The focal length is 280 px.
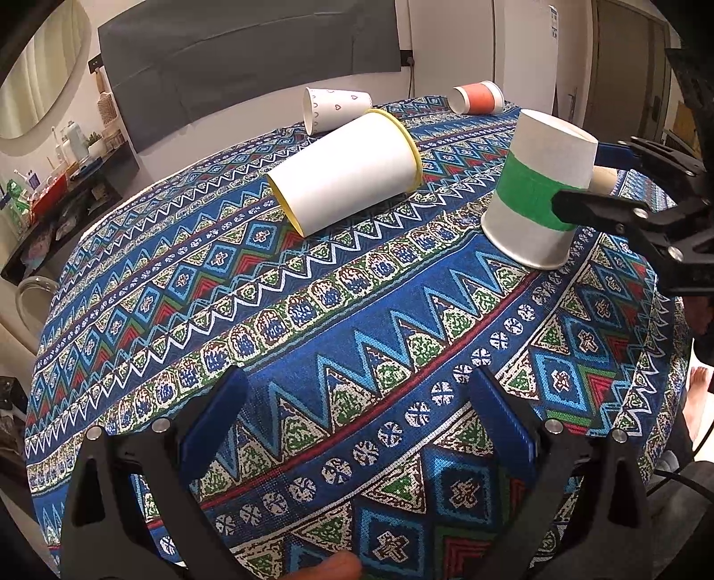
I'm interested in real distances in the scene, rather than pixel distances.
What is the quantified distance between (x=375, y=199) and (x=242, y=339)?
122 mm

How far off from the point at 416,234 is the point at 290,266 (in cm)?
8.5

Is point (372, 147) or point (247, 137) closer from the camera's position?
point (372, 147)

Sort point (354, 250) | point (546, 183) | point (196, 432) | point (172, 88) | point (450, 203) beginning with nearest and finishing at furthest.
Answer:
1. point (196, 432)
2. point (546, 183)
3. point (354, 250)
4. point (450, 203)
5. point (172, 88)

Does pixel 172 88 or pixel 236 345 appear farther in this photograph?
pixel 172 88

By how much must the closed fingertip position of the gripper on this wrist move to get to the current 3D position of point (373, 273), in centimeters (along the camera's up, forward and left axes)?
(4.5, 3.1, -1.0)

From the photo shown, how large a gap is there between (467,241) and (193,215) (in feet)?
0.827

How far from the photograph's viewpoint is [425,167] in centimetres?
24.9

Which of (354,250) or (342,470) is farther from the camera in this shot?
(354,250)

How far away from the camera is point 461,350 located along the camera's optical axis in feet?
0.411

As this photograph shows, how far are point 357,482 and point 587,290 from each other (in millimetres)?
178

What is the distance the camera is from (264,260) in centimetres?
17.9

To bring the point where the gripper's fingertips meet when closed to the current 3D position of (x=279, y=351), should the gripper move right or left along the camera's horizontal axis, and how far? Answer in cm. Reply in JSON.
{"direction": "left", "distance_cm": 3.9}

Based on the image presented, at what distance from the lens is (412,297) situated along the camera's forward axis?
0.486 ft

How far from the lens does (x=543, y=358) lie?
11.5 centimetres

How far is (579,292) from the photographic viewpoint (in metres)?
0.137

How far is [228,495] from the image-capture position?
0.285 feet

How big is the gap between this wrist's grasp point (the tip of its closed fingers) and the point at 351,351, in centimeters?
0.6

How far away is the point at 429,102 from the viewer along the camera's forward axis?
0.434 m

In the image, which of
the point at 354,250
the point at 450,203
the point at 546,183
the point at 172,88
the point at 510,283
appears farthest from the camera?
the point at 172,88

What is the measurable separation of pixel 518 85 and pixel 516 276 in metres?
1.019

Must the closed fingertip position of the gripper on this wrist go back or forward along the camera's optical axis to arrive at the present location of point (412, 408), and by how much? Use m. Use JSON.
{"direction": "back", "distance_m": 0.020}

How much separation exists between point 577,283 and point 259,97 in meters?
1.071

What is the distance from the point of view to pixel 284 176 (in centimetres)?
15.2

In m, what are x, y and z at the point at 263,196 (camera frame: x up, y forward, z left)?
(0.089, 0.240, 0.088)

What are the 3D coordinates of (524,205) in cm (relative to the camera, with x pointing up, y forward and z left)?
(5.0, 13.5, -9.9)

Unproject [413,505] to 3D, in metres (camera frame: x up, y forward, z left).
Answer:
(-0.085, 0.083, -0.022)
